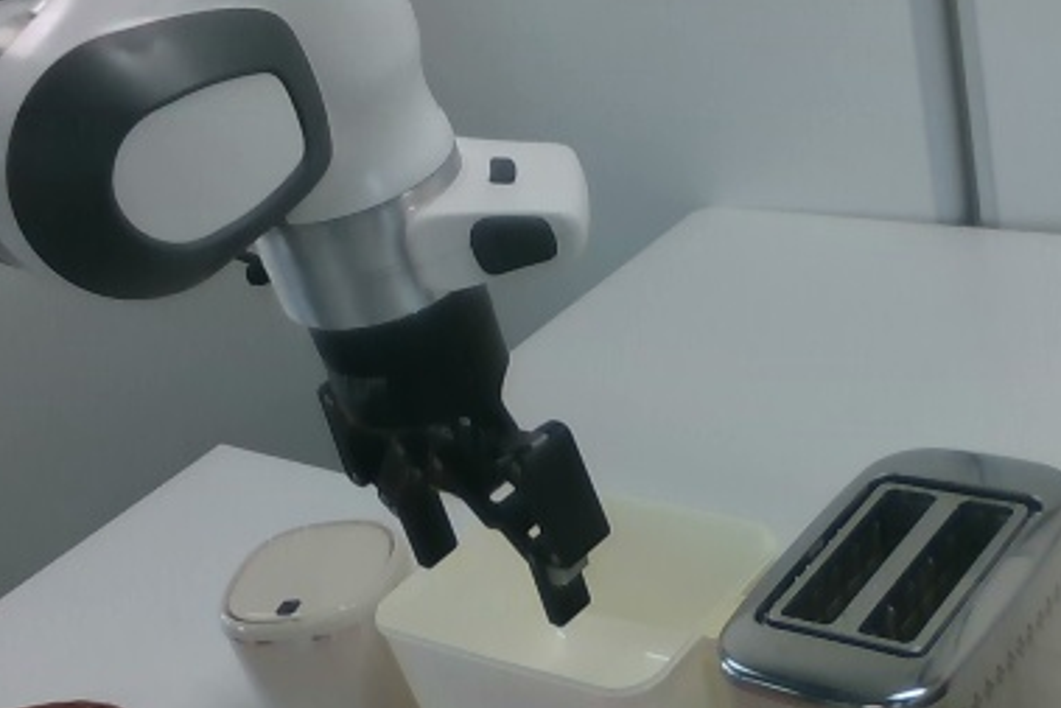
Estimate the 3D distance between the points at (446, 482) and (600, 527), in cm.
6.9
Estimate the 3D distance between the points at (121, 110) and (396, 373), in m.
0.170
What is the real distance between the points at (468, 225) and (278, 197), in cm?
8.4
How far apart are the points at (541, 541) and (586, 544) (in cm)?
2.2
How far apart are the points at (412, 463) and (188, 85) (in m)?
0.240
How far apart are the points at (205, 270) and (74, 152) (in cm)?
6.5
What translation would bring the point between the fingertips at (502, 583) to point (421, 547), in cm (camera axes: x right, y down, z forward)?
-4.0, -1.7, 1.6
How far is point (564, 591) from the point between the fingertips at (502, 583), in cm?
6.0
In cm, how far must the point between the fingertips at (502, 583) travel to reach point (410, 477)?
6.7
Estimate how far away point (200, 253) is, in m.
0.570
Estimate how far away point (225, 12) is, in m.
0.563
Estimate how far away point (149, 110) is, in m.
0.538
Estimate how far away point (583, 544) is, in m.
0.714
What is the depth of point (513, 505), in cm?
72.5
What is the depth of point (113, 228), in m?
0.548
